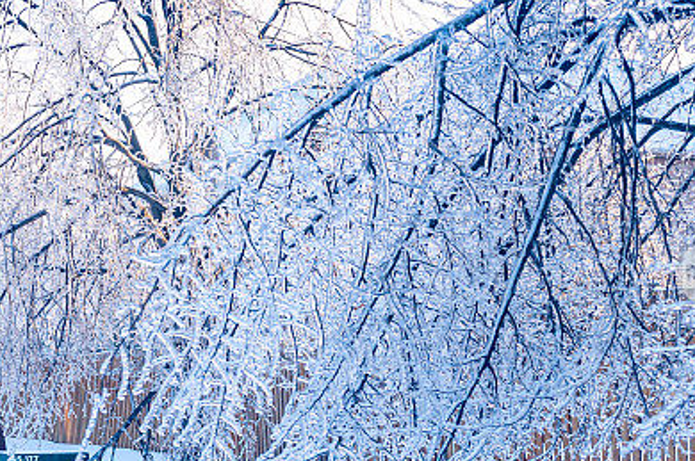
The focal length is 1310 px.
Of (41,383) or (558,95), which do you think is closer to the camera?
(558,95)

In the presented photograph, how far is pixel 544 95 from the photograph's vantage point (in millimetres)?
4717

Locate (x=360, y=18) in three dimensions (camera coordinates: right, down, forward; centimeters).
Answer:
(5, -79, 489)

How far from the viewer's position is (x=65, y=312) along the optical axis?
932cm

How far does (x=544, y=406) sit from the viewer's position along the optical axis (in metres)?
4.49

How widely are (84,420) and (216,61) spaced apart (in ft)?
47.5

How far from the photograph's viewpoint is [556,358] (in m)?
4.43

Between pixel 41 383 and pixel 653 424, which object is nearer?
pixel 653 424

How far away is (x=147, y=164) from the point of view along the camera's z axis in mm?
9154

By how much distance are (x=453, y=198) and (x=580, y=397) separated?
2.74 ft

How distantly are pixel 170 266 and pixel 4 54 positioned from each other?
19.0 ft

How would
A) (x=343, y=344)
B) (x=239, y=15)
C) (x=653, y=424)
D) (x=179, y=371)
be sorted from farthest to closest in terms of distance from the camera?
(x=239, y=15) > (x=179, y=371) > (x=343, y=344) > (x=653, y=424)

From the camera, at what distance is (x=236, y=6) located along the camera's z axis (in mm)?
9631

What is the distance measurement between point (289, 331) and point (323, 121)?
3.17 feet

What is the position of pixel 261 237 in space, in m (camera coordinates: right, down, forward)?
(-0.30, 0.02, 4.48)

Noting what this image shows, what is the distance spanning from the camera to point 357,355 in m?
4.31

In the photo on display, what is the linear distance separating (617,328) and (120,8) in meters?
6.05

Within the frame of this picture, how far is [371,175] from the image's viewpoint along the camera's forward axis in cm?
439

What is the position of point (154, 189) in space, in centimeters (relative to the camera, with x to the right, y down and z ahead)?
(-154, -32, 1044)

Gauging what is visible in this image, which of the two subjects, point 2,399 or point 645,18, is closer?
point 645,18

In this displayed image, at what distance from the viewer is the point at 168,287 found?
4629 mm

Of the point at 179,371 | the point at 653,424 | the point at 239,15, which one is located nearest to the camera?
the point at 653,424

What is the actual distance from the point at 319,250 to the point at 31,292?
544cm
